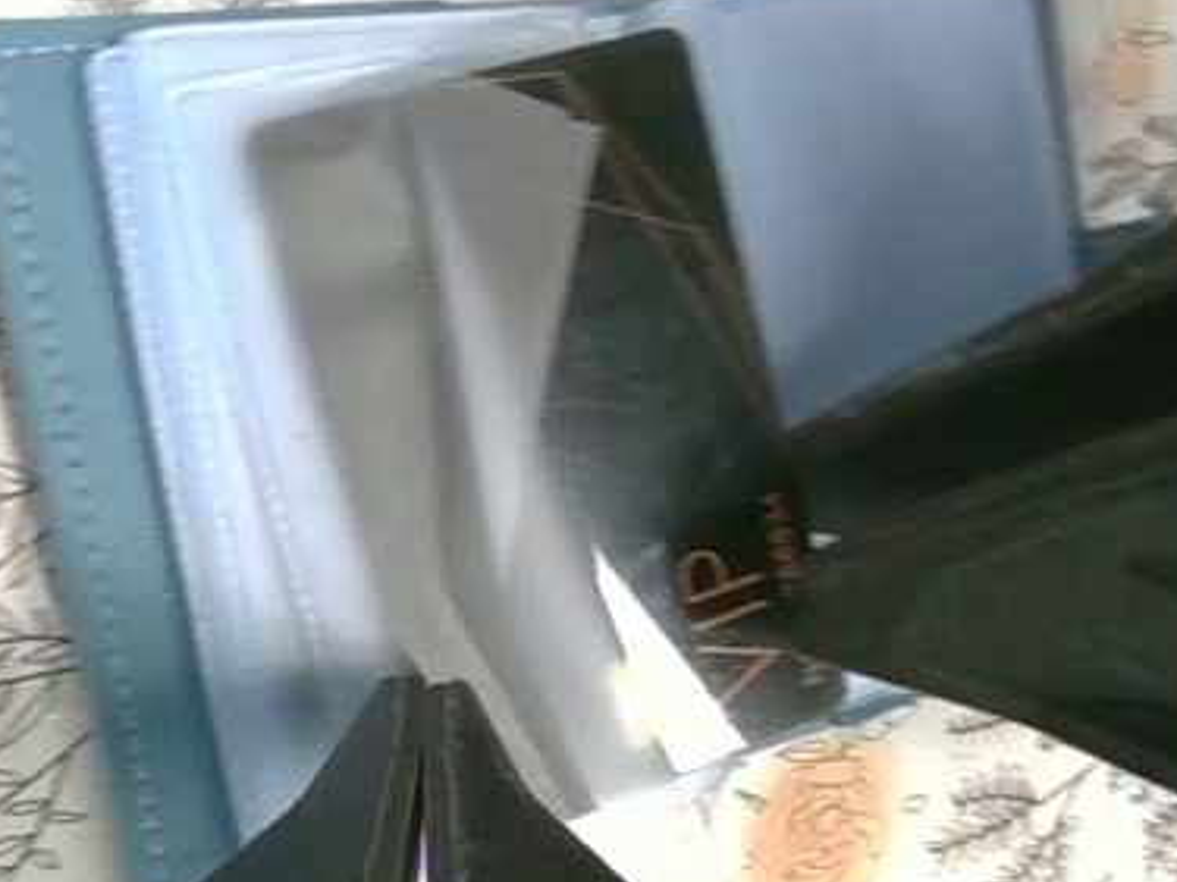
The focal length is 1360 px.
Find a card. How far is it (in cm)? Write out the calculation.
Pixel: (676, 472)
Edge pixels: (568, 50), (739, 735)
Size in the image = √((739 − 568)² + (735 − 50)²) = 706 px
True size ≈ 8.3 cm
Distance from the camera = focal length × true size ÷ size in the image = 1360 × 8.3 ÷ 706 = 16.0 cm
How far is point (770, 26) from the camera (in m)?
0.17
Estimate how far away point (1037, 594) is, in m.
0.14
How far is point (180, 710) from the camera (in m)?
0.15
